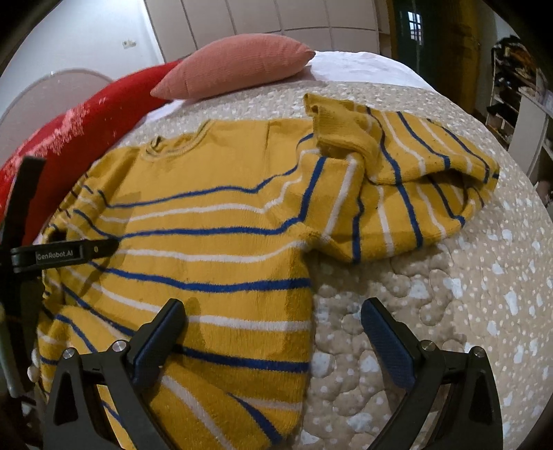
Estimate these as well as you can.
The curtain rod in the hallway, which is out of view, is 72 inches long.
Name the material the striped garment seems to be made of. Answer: Knitted fabric
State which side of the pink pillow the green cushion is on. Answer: The cushion is red, on the left
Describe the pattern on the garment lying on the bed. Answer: Navy and white stripes
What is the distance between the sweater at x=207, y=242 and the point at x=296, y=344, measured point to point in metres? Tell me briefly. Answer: A string stretched from the sweater at x=207, y=242 to the point at x=296, y=344 would measure 0.087 m.
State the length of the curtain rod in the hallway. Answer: The curtain rod in the hallway is 72 inches long.
